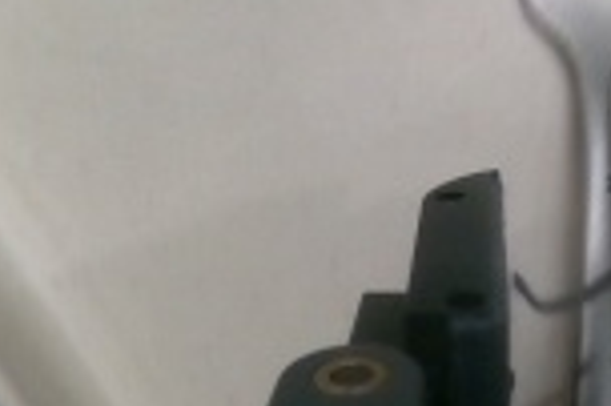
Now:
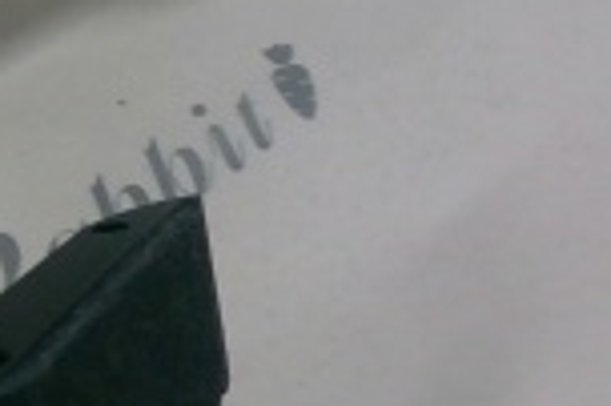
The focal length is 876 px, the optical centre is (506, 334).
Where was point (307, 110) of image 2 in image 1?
out of view
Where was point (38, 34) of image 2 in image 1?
out of view
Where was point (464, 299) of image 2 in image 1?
out of view
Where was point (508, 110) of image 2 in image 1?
out of view
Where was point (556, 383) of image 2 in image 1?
out of view
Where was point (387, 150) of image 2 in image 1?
out of view
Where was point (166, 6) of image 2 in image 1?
out of view
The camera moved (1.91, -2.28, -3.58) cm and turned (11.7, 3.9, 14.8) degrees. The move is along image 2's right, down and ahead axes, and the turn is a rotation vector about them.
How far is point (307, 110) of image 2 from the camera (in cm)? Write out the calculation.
Same point in image 1: out of view, so can't triangulate
Depth by eye ≈ 19.0 cm
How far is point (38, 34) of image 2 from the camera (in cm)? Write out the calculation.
Same point in image 1: out of view, so can't triangulate
Depth by eye ≈ 18.1 cm
